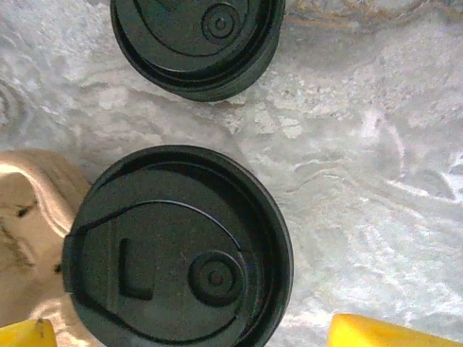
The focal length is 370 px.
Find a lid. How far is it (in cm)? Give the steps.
Pixel: (197, 28)
Endpoints: (115, 34), (279, 34)
Size in pixels = 279 − 115 = 164 px
Real size ≈ 8.5 cm
Depth = focal length × real size / size in pixels = 370 × 8.5 / 164 = 19.2 cm
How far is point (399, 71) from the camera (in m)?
0.212
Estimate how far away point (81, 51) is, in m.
0.266
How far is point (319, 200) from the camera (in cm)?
23.2
